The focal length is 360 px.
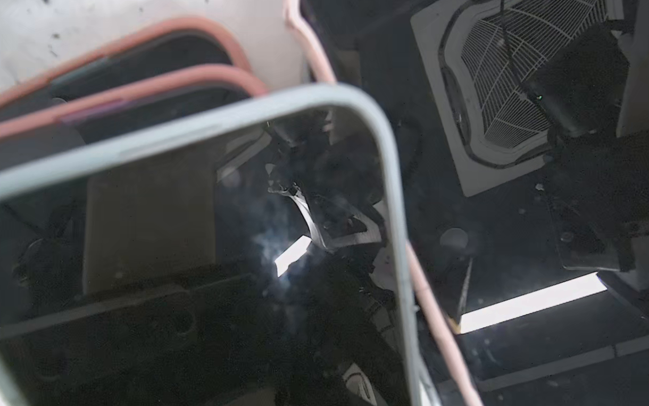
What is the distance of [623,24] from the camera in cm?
8.6

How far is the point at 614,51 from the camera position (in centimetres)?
8.8

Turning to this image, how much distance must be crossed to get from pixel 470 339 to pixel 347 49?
0.079 metres

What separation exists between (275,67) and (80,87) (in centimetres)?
4.7

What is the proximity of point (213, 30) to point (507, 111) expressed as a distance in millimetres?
69

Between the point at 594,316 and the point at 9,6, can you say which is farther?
the point at 594,316

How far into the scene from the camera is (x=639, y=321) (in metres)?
0.103

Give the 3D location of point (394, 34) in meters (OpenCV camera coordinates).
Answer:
(0.014, -0.034, 0.085)

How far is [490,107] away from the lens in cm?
9.1

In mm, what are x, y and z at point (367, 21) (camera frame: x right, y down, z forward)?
(9, -37, 84)

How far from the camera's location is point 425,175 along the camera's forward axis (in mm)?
94

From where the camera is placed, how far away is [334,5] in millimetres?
83

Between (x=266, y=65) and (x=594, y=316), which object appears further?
(x=594, y=316)

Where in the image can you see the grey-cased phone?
(188,297)

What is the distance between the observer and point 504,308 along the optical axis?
104 millimetres

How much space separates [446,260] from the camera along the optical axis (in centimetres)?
10.0

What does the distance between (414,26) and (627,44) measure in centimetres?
4.3
